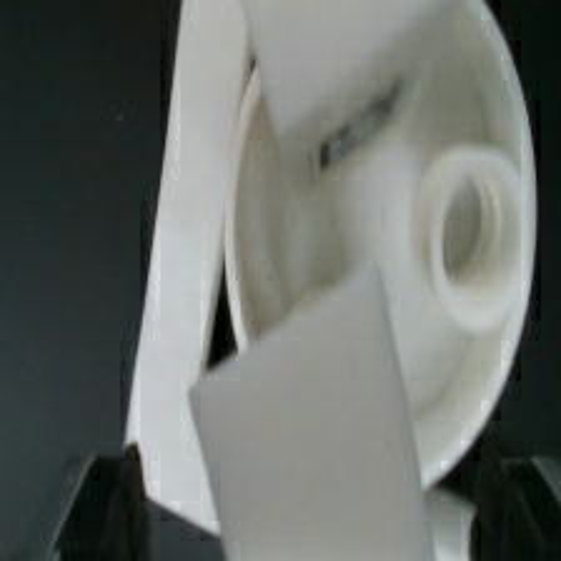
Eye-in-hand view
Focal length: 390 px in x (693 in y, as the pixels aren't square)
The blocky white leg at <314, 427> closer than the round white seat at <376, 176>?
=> yep
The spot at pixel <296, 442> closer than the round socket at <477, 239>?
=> yep
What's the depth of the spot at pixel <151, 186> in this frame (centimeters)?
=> about 15.9 centimeters
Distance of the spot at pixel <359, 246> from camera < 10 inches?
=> yep
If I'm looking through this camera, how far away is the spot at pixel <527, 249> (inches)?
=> about 5.3 inches
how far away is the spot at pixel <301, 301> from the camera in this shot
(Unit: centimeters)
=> about 15.3 centimeters
